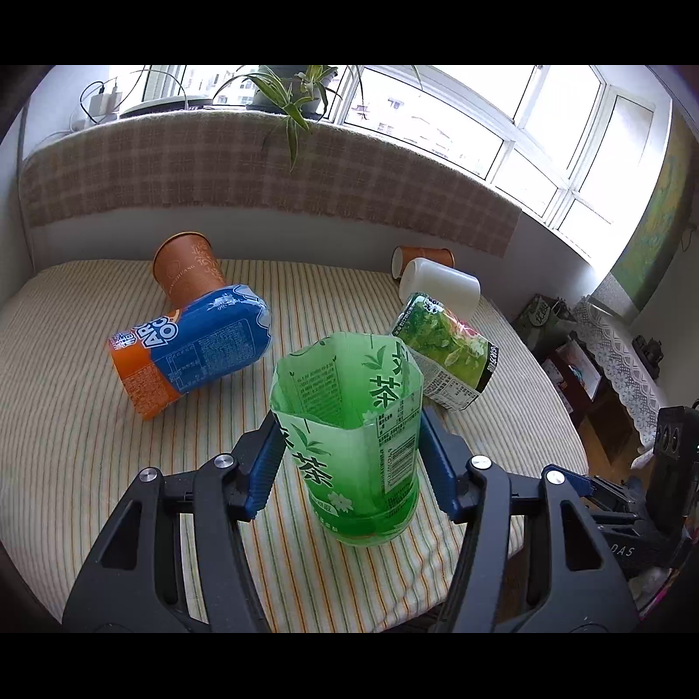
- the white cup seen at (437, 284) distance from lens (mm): 323
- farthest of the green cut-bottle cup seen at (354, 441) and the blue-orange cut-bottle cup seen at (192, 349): blue-orange cut-bottle cup
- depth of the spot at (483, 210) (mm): 415
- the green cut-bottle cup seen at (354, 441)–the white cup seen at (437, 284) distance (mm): 285
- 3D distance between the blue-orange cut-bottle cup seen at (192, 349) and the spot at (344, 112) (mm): 1095
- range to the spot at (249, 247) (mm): 360
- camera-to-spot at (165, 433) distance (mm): 157
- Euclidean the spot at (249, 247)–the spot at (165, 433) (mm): 290
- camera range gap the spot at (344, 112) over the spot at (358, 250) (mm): 351
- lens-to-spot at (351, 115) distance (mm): 809
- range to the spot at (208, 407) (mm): 185
